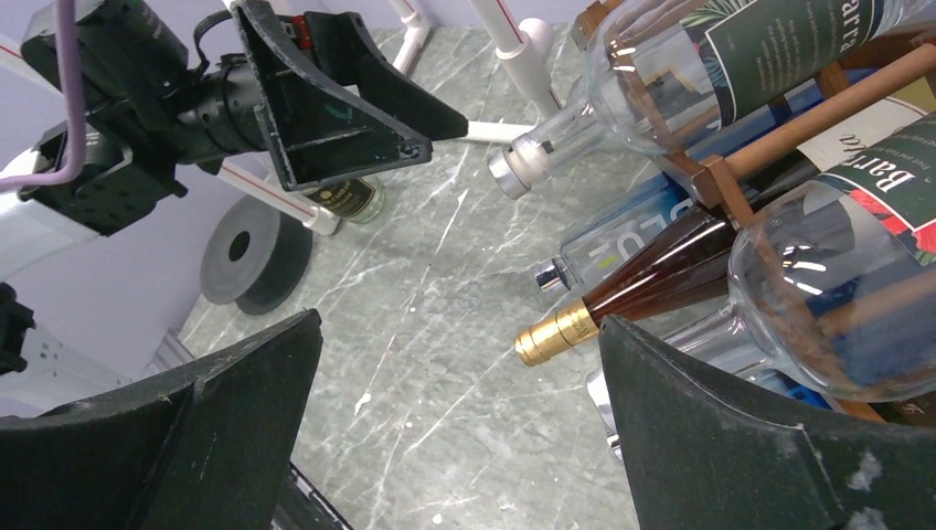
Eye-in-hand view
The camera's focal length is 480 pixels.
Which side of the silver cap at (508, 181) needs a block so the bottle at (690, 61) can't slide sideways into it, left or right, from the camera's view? right
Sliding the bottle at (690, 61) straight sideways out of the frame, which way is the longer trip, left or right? left
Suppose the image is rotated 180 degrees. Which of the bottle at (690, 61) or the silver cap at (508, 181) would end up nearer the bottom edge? the bottle
